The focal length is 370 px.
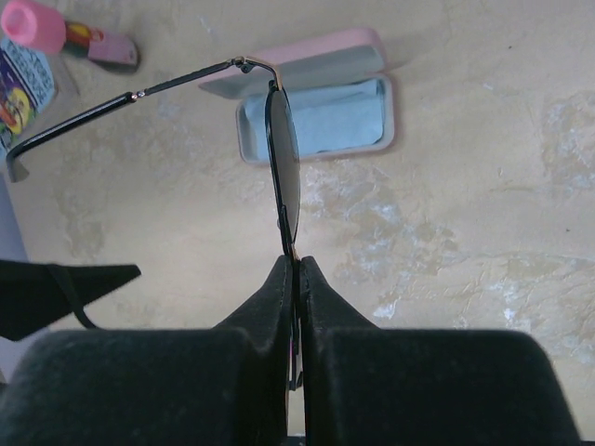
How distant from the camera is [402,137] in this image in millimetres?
341

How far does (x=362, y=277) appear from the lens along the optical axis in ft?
1.230

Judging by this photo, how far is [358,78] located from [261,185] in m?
0.149

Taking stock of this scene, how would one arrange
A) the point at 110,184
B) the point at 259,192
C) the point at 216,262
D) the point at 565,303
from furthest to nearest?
the point at 110,184 → the point at 216,262 → the point at 259,192 → the point at 565,303

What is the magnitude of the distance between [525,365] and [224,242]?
1.365 feet

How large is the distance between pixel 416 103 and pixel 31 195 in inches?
22.53

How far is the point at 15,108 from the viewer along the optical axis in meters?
0.508

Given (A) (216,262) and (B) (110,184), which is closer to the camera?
(A) (216,262)

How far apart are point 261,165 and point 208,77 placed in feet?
0.366

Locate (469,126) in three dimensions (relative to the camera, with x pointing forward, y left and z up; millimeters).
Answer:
(318, -146, 89)

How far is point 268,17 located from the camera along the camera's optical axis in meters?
0.373

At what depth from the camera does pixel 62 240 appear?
54.2cm

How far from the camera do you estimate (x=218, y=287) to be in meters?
0.446

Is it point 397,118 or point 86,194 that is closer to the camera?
point 397,118

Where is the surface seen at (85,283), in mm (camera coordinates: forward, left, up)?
(210, 126, -32)

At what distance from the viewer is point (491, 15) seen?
300 mm

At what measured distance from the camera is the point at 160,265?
1.561ft

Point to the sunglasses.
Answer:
[284,167]
